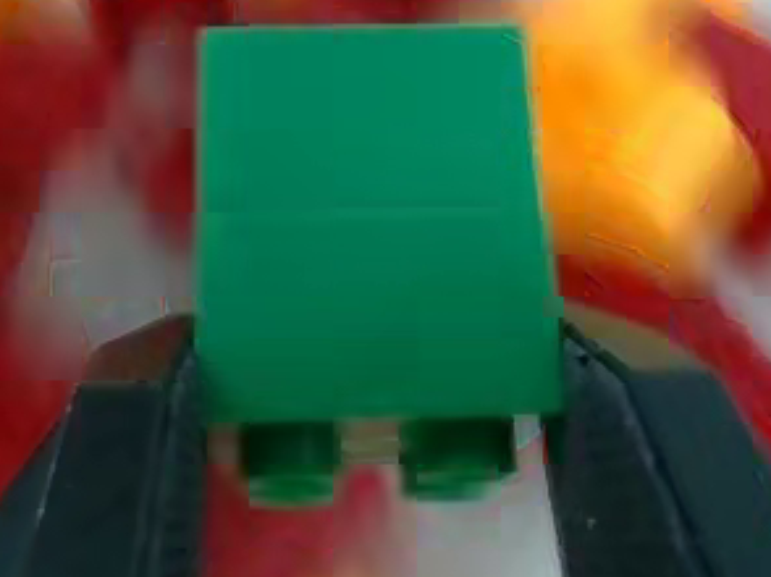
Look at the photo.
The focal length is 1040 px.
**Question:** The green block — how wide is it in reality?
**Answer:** 3.1 cm

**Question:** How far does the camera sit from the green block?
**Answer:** 9.1 cm

